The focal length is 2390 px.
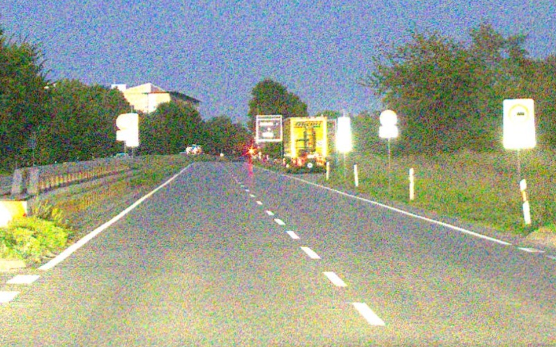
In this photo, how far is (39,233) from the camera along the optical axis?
3283 cm

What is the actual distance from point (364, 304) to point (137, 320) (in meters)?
3.40

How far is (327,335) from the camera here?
19.8 m

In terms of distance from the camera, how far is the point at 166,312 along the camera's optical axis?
73.0 ft

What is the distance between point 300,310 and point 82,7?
900 centimetres

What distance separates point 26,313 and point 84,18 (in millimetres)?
9323

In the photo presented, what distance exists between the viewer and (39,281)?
26.1m

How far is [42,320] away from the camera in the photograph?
21074mm

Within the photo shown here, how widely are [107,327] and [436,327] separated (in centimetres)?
288

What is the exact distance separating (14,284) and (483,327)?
688 cm

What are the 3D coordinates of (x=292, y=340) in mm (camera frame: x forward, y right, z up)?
(19383, 117, -1342)

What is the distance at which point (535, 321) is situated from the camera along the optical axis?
71.2 ft

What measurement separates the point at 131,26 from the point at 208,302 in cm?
764

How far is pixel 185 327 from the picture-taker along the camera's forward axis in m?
20.5

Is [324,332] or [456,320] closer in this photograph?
[324,332]

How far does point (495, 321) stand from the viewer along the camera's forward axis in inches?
853

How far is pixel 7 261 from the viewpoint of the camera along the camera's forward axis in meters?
29.1

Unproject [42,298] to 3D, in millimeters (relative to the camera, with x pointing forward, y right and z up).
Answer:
(23845, -2352, -1242)

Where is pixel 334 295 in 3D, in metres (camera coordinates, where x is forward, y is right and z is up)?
(24.92, 0.59, -1.26)
